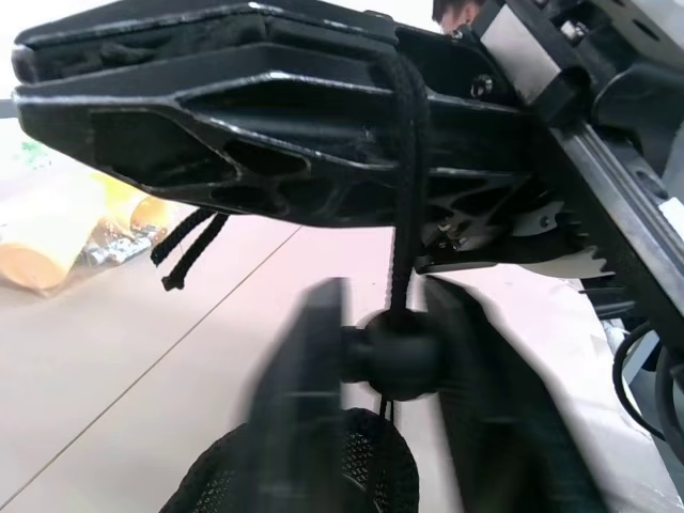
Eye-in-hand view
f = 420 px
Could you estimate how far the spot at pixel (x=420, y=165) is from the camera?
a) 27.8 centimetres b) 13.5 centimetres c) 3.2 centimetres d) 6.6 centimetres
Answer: d
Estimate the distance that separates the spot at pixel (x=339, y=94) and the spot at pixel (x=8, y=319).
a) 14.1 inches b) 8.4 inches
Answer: a
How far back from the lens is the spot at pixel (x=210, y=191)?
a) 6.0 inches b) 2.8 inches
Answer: b
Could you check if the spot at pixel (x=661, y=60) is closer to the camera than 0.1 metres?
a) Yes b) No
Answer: a
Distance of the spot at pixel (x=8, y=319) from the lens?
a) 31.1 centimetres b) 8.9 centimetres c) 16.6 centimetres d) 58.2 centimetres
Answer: a
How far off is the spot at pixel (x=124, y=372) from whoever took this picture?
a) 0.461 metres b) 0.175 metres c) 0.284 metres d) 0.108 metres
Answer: c
